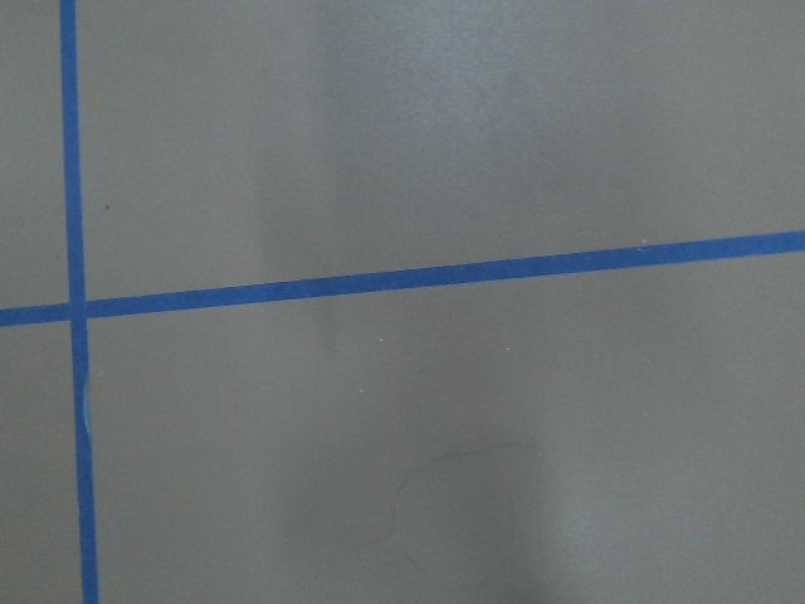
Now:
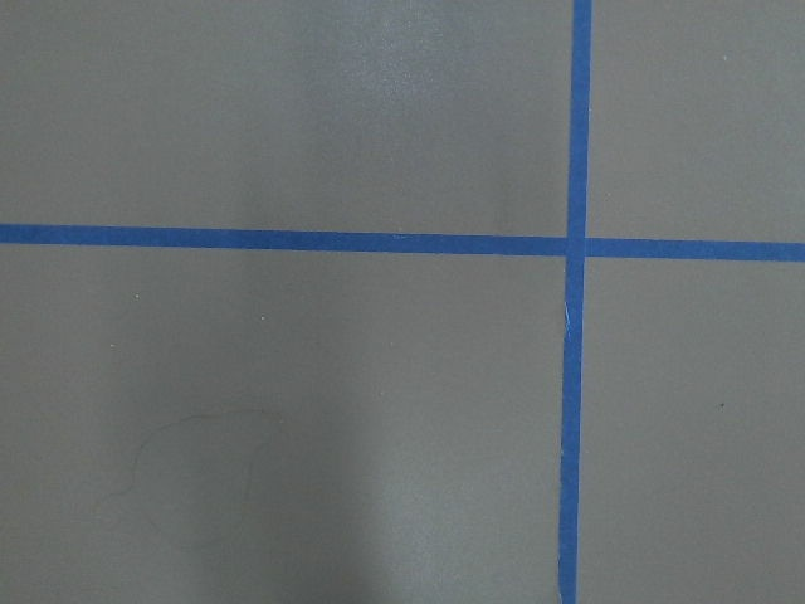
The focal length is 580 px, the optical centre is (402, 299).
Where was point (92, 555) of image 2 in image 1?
[361, 603]
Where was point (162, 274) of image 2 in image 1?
[403, 315]
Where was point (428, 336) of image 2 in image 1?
[687, 352]
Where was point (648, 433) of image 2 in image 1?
out of view
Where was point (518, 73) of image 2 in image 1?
[753, 62]
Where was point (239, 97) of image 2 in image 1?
[461, 131]
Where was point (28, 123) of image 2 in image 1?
[263, 185]
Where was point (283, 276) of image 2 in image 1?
[524, 304]
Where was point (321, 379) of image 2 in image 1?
[576, 407]
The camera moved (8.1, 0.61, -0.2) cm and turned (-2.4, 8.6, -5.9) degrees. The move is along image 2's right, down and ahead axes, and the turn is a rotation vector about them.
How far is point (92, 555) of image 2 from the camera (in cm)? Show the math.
Same point in image 1: (361, 603)
Lens distortion: small
Corrected for the turn = (361, 603) rotated by (2.4, -8.6, 5.9) degrees = (244, 570)
Parallax in x = 244 - 92 = 152 px
Pixels from centre = 244 - 402 = -158 px
Depth = (focal length · move right - pixels from centre · move ahead) / parallax = (580 · 8.1 - (-158) · (-0.2)) / 152 = (4698 - 31.6) / 152 = 4666.4 / 152 = 30.7 cm
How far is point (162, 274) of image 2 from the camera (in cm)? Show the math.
Same point in image 1: (403, 315)
Lens distortion: small
Corrected for the turn = (403, 315) rotated by (2.4, -8.6, 5.9) degrees = (315, 286)
Parallax in x = 315 - 162 = 153 px
Pixels from centre = 315 - 402 = -87 px
Depth = (focal length · move right - pixels from centre · move ahead) / parallax = (580 · 8.1 - (-87) · (-0.2)) / 153 = (4698 - 17.4) / 153 = 4680.6 / 153 = 30.6 cm
